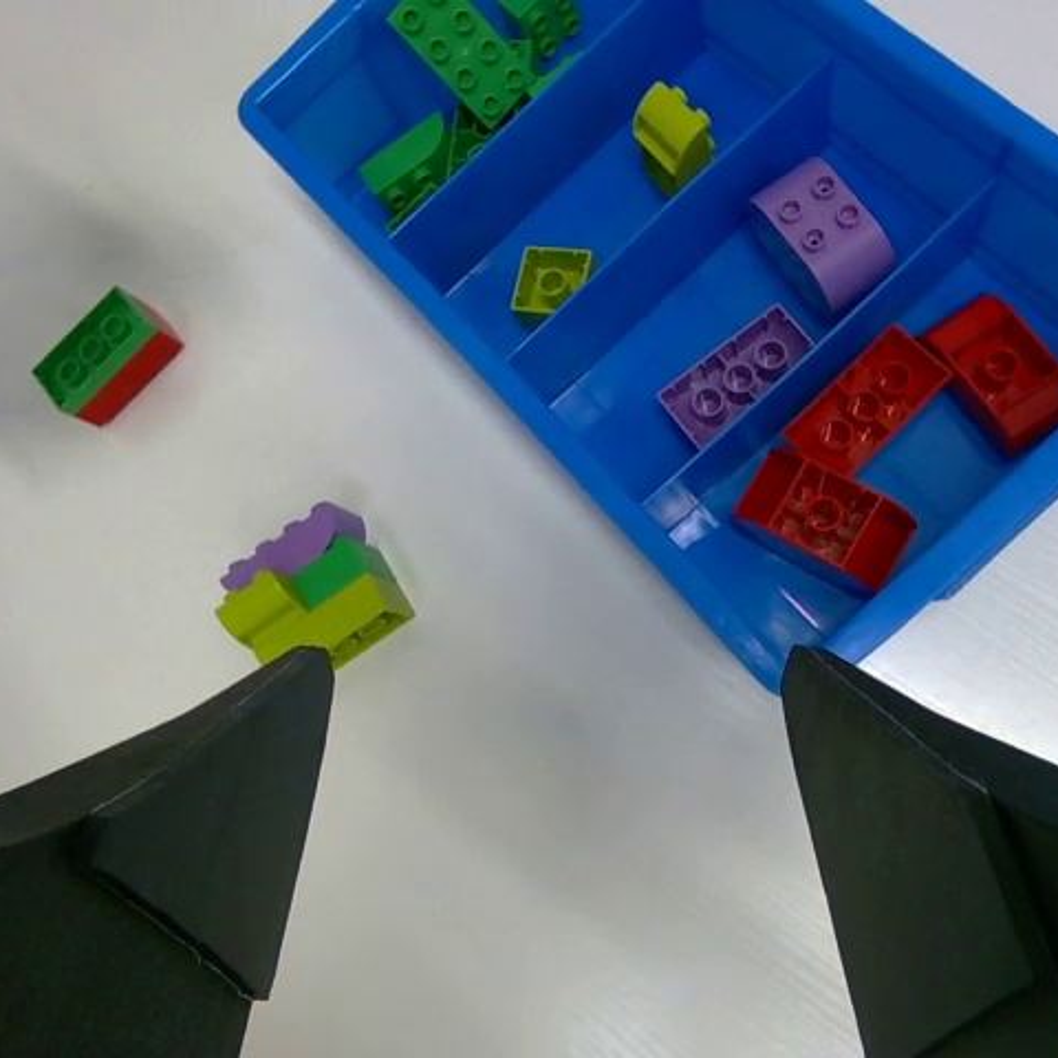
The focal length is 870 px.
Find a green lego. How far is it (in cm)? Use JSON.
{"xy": [450, 34], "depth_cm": 38.3}
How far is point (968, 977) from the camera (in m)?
0.082
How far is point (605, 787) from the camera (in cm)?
36.3
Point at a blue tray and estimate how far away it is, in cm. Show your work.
Position in the image: (988, 203)
Endpoints: (520, 415), (920, 43)
Span in the image = sqrt((920 - 520)**2 + (415 - 43)**2) = 546 px
Physical span ~ 19.4 cm
Distance = focal length * physical span / span in the image = 870 * 19.4 / 546 = 30.9 cm
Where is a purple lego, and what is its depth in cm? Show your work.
Position in the image: (823, 232)
Endpoints: (783, 267), (862, 204)
Span in the image = sqrt((862 - 783)**2 + (267 - 204)**2) = 101 px
Physical span ~ 3.8 cm
Distance = focal length * physical span / span in the image = 870 * 3.8 / 101 = 32.7 cm
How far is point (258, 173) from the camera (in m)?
0.470
